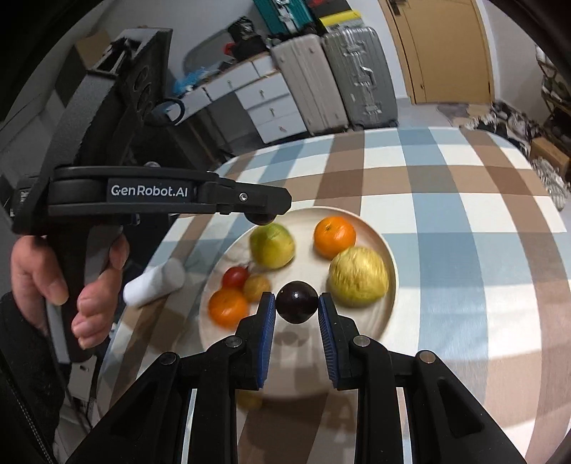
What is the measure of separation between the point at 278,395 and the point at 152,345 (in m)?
0.224

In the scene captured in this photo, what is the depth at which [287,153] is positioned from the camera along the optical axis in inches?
17.04

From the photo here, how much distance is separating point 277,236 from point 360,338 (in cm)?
15.2

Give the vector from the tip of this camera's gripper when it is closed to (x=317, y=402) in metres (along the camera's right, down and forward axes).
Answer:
(0.016, 0.089, 0.015)

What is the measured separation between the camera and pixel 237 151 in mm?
1893

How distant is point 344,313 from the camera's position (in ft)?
0.599

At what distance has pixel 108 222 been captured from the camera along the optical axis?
0.320 feet

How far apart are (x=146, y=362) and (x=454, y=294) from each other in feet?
1.257

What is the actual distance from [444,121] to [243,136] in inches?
70.02

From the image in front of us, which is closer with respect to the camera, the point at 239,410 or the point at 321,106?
the point at 239,410

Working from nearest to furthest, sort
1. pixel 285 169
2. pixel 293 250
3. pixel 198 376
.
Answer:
pixel 198 376 → pixel 293 250 → pixel 285 169

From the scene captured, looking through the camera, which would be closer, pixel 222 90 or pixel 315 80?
pixel 315 80

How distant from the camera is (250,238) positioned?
0.229 meters

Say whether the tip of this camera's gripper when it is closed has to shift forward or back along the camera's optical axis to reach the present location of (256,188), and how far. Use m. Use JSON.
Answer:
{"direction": "forward", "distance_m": 0.019}

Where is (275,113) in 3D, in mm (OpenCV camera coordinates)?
(-139, -929, 1314)

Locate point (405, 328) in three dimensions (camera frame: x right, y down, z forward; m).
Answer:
(0.091, 0.067, 0.156)

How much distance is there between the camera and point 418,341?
0.474 ft

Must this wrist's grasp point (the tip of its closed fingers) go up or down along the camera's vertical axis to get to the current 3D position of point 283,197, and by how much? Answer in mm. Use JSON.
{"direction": "up", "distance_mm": 75}

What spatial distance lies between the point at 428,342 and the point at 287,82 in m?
1.501

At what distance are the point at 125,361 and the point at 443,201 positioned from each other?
522 mm

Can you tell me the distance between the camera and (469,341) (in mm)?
123

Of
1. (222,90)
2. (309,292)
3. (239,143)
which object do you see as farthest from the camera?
(239,143)

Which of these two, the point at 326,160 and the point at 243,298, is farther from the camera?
the point at 326,160

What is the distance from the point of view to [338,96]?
1140 millimetres

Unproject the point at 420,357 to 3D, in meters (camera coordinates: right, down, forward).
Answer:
(0.047, 0.041, 0.065)

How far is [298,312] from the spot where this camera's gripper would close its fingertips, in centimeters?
1.2

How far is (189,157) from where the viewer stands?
166.5cm
